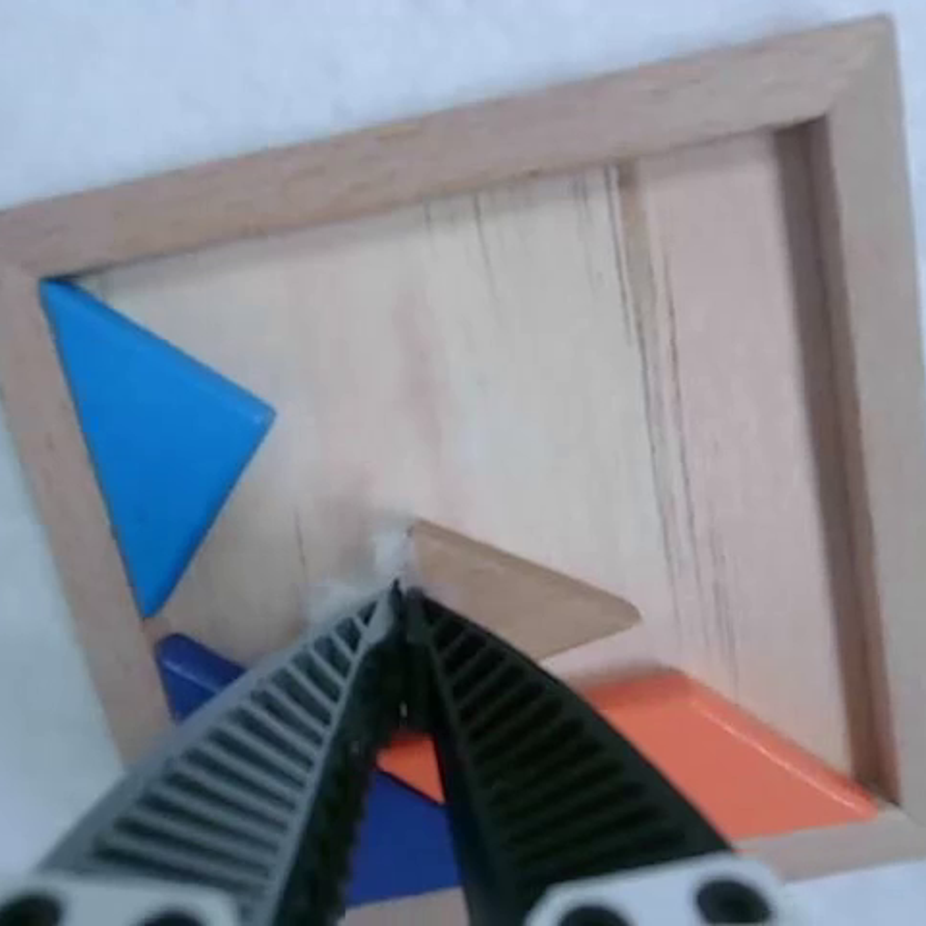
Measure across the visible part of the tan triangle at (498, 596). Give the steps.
True size ≈ 2.8 cm
Opposite edges: (412, 562), (604, 638)
Size in the image = sqrt((604 - 412)^2 + (638 - 562)^2) = 206 px
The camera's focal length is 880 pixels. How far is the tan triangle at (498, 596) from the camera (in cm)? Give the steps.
Distance from the camera = focal length * true size / size in the image = 880 * 2.8 / 206 = 12.0 cm
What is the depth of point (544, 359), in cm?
11.1
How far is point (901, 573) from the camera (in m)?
0.114
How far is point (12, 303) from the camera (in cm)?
10.7
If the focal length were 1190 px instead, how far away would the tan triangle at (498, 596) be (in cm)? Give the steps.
Distance from the camera = focal length * true size / size in the image = 1190 * 2.8 / 206 = 16.2 cm
